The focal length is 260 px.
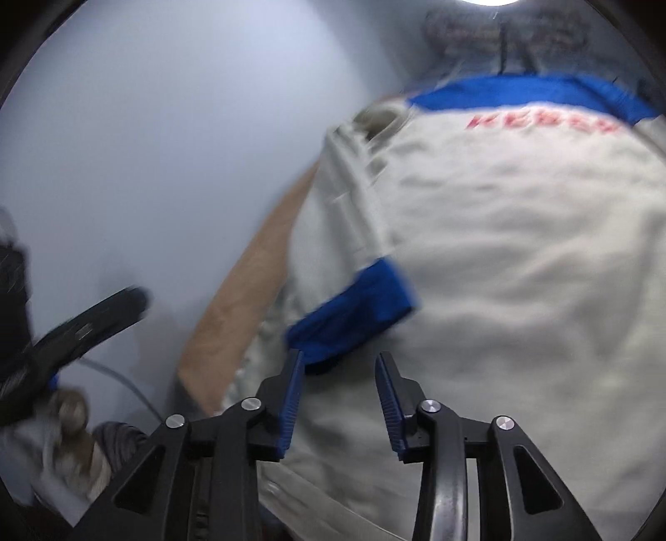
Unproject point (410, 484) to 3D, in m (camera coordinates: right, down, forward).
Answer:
(0.047, 0.119, 0.115)

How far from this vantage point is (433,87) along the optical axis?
0.520 metres

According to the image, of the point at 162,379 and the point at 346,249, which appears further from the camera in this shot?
the point at 162,379

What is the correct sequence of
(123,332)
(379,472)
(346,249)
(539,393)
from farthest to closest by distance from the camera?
1. (123,332)
2. (346,249)
3. (379,472)
4. (539,393)

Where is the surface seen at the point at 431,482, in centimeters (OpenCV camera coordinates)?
(2.5, 5.0, 4.8)

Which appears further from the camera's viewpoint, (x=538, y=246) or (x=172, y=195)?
(x=172, y=195)

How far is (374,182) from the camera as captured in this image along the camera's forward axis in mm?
306

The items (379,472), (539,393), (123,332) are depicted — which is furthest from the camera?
(123,332)

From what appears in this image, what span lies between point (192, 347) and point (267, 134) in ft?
1.280

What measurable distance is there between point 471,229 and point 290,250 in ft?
0.642

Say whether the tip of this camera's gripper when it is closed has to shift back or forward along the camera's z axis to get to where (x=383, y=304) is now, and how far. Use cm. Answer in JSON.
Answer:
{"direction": "forward", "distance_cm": 4.2}

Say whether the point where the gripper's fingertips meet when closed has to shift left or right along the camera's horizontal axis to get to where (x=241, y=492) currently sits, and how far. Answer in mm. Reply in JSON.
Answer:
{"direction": "left", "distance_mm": 23}

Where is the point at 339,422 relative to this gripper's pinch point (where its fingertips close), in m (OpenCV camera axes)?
(0.004, 0.060, 0.035)

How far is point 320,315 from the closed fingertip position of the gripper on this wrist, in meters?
0.070

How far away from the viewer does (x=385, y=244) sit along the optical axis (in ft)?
0.759

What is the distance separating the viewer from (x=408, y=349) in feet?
0.558

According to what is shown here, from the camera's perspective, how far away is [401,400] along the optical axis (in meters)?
0.081

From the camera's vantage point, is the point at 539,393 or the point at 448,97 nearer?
the point at 539,393

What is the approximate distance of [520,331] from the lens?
0.431 feet

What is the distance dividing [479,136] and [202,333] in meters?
0.471

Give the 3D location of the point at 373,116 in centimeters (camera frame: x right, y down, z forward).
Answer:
(6.9, -29.0, 36.5)

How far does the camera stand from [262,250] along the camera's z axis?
36.3cm

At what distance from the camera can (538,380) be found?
0.109 meters

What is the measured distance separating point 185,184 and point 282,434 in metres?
0.402

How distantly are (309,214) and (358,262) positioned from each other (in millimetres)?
118

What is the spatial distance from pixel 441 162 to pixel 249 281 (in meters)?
0.291

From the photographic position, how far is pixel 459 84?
363mm
